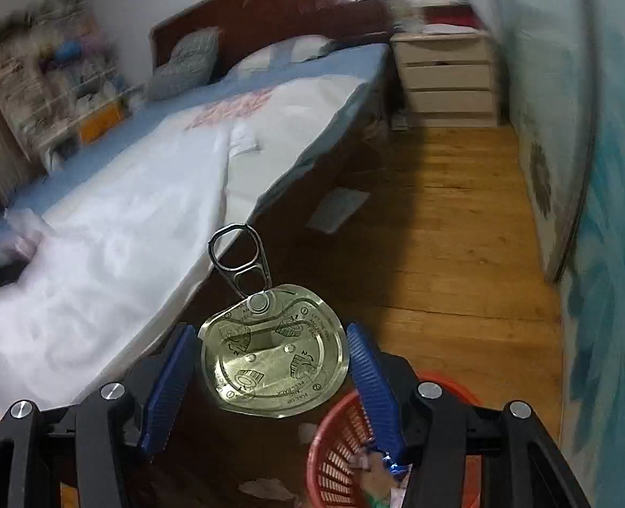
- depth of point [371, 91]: 100.9 cm
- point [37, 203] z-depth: 115.4 cm
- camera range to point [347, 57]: 134.5 cm
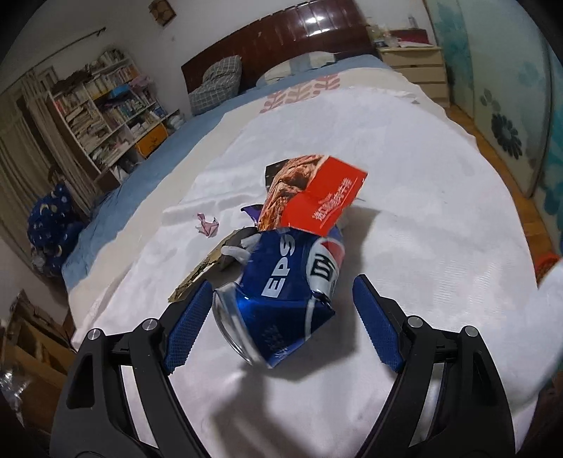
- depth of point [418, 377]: 4.4 cm
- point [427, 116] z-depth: 25.8 cm
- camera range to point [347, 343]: 10.5 cm
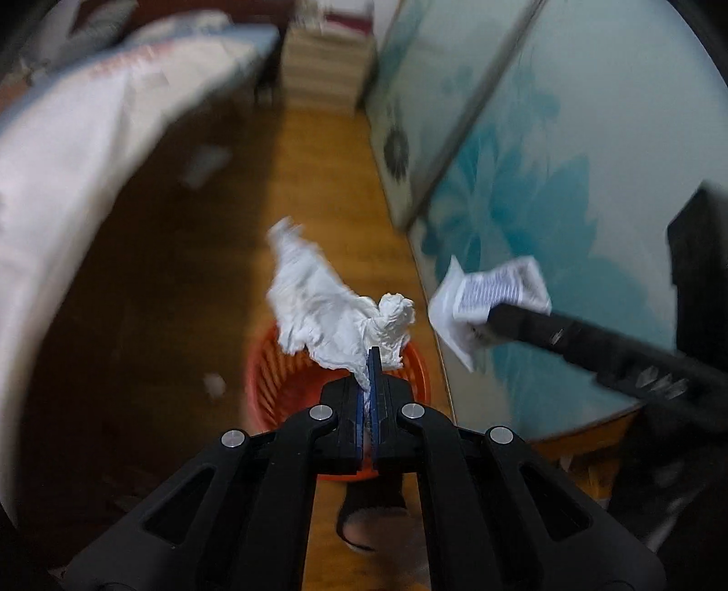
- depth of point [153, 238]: 64.3 cm
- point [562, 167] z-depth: 37.4 cm
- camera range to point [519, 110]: 44.6 cm
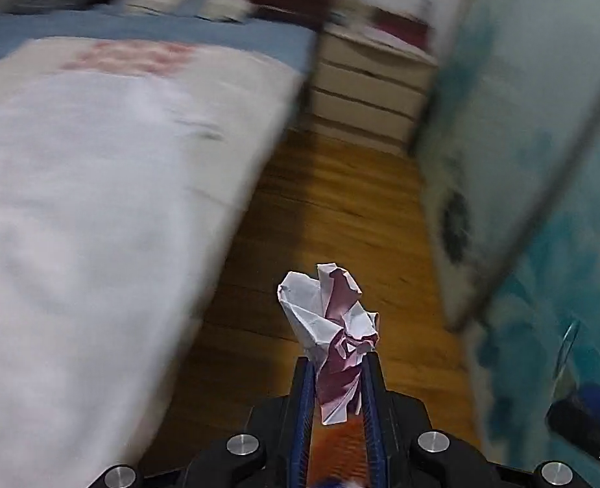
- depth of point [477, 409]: 86.3 cm
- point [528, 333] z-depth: 75.2 cm
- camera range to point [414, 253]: 130.5 cm
